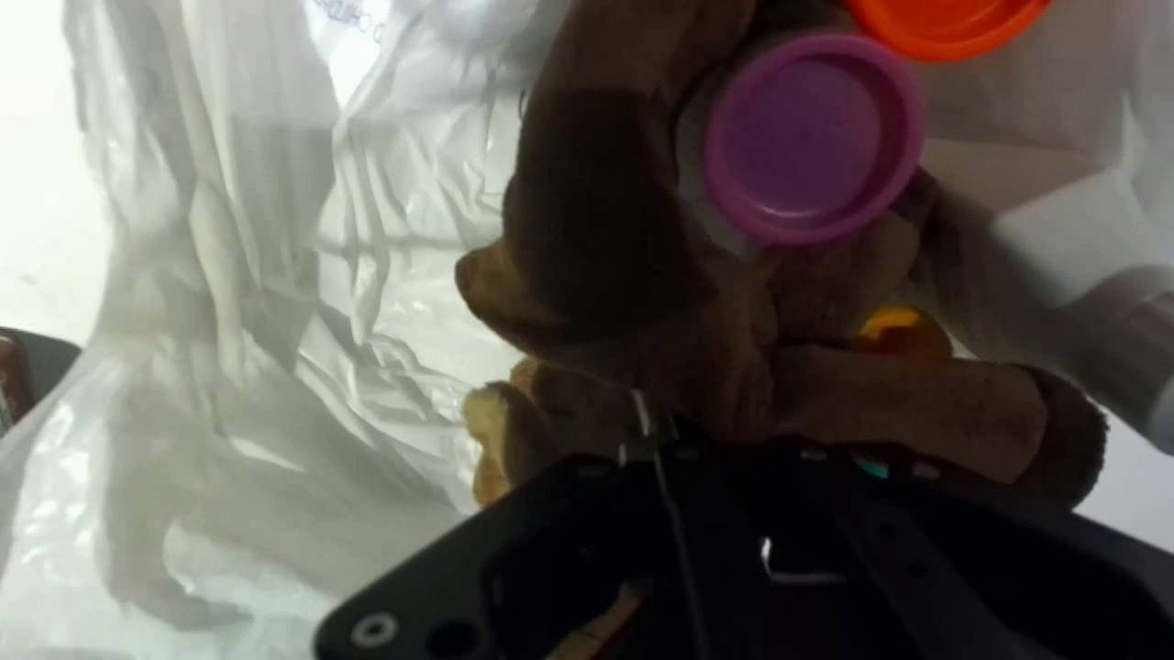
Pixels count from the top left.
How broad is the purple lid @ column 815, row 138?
About 2.0 in.
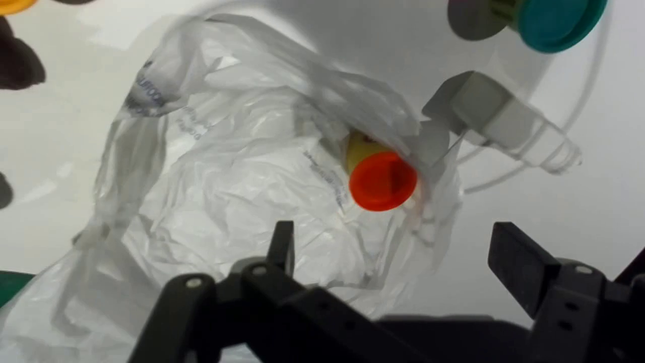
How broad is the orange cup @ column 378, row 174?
About 2.2 in.
